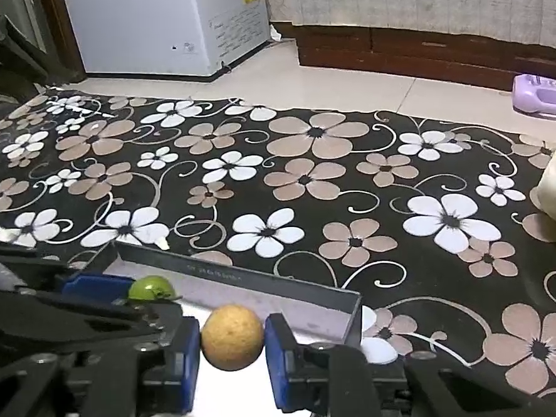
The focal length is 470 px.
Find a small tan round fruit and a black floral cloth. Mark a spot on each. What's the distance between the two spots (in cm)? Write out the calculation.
Small tan round fruit: pixel (233, 330), depth ≈ 13.1 cm
Black floral cloth: pixel (421, 216), depth ≈ 33.4 cm
Gap across the image ≈ 14.8 cm
Depth gap = 33.4 - 13.1 = 20.3 cm
Straight-line distance = sqrt(gap across the image^2 + depth gap^2) = sqrt(14.8^2 + 20.3^2) = 25.1 cm
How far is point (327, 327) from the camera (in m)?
0.239
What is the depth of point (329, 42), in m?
1.731
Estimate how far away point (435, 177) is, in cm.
36.8
